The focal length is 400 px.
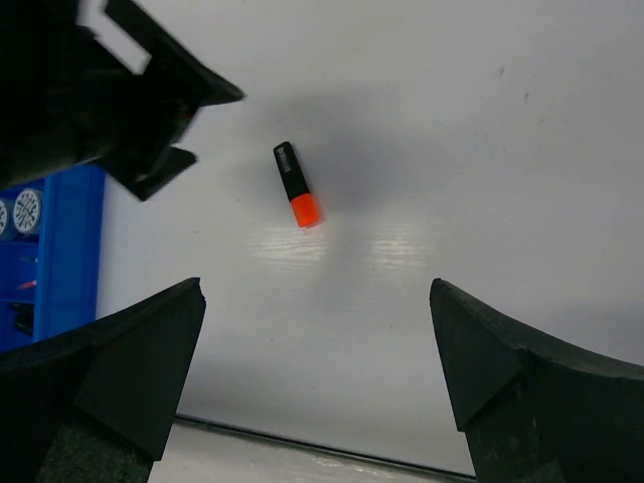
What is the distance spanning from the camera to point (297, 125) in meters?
0.478

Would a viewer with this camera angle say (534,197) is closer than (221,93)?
No

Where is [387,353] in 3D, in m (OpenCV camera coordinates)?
(0.060, 0.121, 0.417)

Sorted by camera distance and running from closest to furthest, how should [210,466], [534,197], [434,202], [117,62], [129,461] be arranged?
[129,461]
[117,62]
[534,197]
[434,202]
[210,466]

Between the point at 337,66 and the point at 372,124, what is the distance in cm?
8.7

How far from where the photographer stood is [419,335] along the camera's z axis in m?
0.406

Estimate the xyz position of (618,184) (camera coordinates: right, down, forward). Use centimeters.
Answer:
(25.7, -4.8, 34.9)

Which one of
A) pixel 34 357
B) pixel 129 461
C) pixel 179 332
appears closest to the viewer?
pixel 34 357

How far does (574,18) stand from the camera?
1.222 feet

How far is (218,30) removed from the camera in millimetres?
536

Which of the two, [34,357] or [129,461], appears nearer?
[34,357]

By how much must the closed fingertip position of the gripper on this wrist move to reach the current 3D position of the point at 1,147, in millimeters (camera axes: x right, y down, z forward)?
(-158, -65, 45)

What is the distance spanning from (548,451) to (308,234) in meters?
0.400

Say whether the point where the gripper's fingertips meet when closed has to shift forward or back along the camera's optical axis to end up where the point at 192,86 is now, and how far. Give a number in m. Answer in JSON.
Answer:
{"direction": "forward", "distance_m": 0.134}

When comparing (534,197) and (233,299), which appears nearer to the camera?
(534,197)

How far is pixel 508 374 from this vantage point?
83 mm

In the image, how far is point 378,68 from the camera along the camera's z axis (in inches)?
17.47

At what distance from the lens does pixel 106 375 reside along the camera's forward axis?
0.087 metres

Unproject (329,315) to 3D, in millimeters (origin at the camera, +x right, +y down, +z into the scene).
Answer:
(-1, 86, 445)

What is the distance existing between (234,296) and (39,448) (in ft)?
1.419

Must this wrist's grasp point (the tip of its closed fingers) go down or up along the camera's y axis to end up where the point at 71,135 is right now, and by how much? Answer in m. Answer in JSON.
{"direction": "up", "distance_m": 0.079}

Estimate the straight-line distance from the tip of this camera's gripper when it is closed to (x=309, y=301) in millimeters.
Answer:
311

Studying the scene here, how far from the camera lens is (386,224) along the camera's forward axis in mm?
427

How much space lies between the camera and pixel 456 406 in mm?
118

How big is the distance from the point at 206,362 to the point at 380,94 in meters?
0.391

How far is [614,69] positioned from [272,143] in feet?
1.179

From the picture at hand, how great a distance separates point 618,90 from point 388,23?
0.789ft
